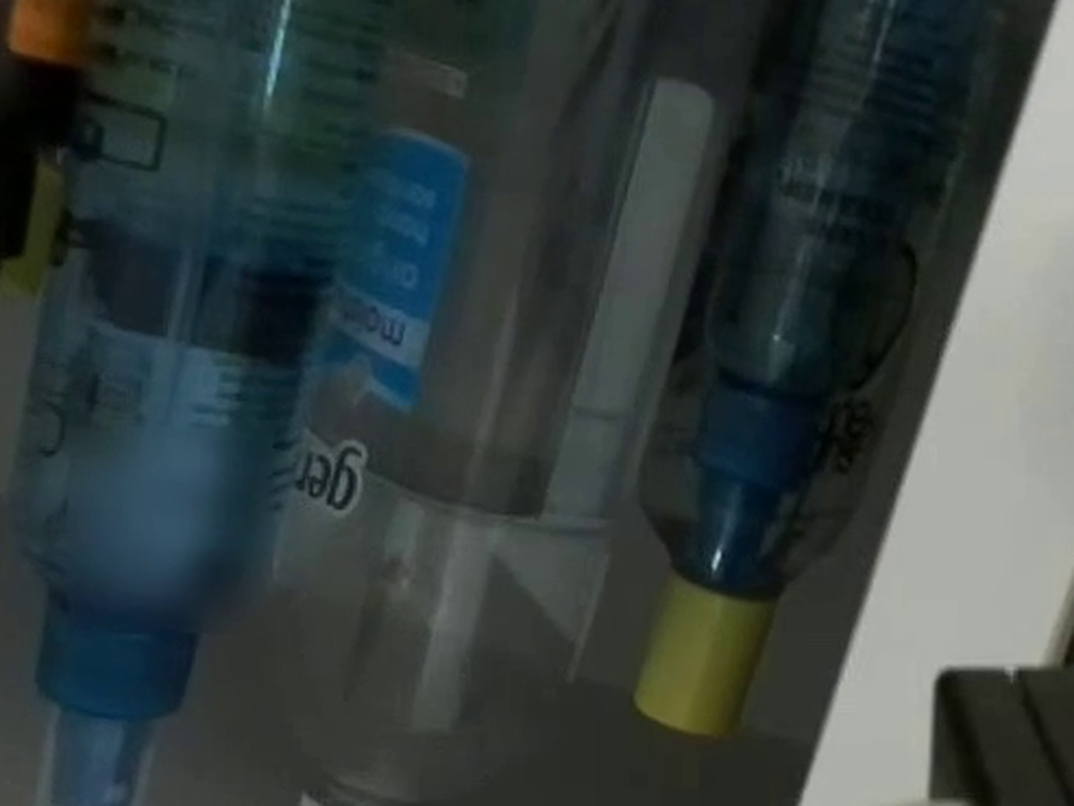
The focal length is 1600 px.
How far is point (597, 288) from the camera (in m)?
0.316
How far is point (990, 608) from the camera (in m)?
0.221
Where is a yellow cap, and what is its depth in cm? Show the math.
Location: (713, 626)
Endpoints: (649, 642), (751, 674)
Size in the image = √((751 - 649)² + (674 - 642)²) = 107 px
Real size ≈ 2.4 cm
Depth = focal length · real size / size in the image = 1600 · 2.4 / 107 = 35.9 cm
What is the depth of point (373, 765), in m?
0.342
